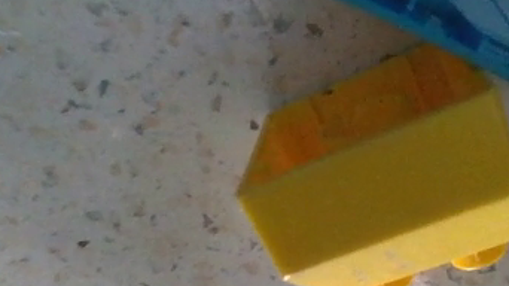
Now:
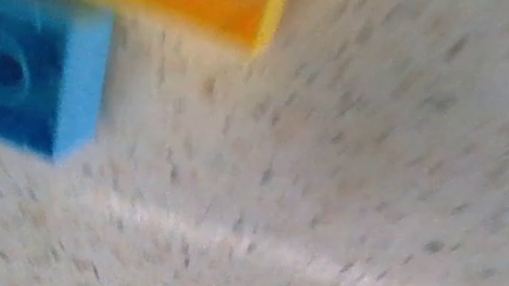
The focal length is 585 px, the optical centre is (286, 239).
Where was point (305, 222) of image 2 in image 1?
out of view
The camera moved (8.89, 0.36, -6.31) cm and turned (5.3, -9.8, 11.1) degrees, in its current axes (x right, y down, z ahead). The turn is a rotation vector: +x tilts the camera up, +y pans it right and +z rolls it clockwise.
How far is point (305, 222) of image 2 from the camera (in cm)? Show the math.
Same point in image 1: out of view, so can't triangulate
Depth by eye ≈ 15.1 cm
